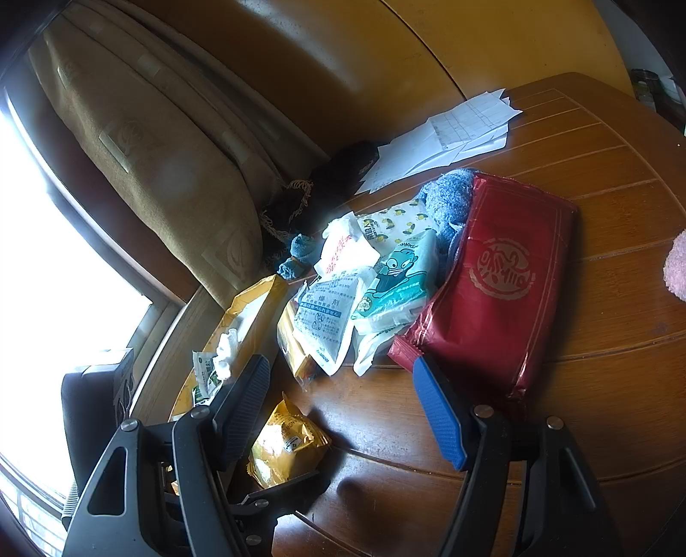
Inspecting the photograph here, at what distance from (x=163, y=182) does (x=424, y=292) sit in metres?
0.472

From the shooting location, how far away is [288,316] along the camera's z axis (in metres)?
0.254

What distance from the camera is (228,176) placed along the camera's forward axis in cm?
46.6

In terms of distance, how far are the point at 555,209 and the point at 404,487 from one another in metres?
0.192

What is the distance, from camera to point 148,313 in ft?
1.603

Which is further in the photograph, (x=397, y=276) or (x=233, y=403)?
(x=397, y=276)

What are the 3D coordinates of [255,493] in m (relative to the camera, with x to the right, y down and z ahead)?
(-0.048, 0.112, 0.106)

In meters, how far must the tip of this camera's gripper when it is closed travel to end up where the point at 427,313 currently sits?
0.049

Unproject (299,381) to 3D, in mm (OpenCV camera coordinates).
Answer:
(-36, 79, 213)

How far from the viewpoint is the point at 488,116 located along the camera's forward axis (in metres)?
0.317

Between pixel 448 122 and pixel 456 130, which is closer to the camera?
pixel 456 130

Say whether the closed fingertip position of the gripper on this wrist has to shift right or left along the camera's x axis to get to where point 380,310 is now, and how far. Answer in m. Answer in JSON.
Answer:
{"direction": "right", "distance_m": 0.021}

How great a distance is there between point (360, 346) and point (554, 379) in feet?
0.409

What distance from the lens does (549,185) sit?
16.4 centimetres

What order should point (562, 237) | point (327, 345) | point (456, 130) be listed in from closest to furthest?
1. point (562, 237)
2. point (327, 345)
3. point (456, 130)

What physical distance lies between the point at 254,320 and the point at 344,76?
558mm

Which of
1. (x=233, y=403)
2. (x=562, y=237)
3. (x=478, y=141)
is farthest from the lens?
(x=478, y=141)

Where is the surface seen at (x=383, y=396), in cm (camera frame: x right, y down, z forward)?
(2.8, 7.2, 16.3)

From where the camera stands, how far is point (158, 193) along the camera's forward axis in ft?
1.173

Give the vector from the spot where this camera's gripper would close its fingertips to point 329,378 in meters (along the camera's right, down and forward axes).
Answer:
(-0.012, 0.037, 0.080)

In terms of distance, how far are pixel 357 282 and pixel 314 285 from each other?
0.038 meters

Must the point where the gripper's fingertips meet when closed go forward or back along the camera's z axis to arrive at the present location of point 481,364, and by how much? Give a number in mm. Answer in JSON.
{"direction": "back", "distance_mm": 21}

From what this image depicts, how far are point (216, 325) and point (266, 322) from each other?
0.898 feet

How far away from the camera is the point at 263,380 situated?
106mm

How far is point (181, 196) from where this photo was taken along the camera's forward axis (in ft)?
1.277

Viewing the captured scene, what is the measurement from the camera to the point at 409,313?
0.467 feet

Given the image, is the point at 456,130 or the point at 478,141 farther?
the point at 456,130
